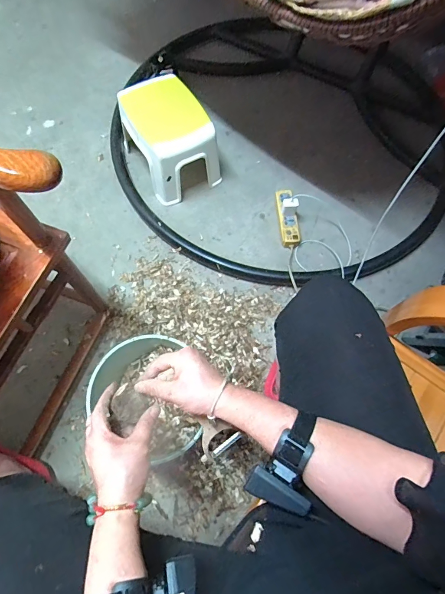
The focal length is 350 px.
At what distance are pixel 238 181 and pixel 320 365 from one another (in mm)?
857

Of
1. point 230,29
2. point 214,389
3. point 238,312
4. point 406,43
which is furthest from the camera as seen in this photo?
point 230,29

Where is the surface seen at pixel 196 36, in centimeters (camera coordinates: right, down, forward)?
(-10.6, -106.6, 142.1)

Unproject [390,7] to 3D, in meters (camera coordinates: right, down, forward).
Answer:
(0.252, -0.435, 0.522)

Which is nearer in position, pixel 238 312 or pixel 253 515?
pixel 253 515

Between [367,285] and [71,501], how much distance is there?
914mm

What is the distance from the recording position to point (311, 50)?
1293 millimetres

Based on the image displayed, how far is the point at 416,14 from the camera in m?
0.543

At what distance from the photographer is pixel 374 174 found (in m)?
1.307

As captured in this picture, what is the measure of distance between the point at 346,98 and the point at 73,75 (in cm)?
105.0

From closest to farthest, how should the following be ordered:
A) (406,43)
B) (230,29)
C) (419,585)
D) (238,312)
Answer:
1. (419,585)
2. (238,312)
3. (406,43)
4. (230,29)

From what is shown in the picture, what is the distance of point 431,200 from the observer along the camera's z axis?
1151 millimetres

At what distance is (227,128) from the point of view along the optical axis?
122.6 cm

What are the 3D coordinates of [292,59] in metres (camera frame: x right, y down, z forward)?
(0.271, -0.918, 1.344)

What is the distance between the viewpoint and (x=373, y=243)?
3.563 feet

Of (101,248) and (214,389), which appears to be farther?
(101,248)

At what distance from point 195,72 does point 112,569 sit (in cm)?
172.0

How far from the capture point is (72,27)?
148.0 centimetres

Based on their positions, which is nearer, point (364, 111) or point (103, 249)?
point (103, 249)

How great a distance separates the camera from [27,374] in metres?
0.881

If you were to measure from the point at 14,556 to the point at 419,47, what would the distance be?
178.7cm

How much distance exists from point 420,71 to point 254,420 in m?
1.584

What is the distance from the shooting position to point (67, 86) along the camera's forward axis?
131.2cm
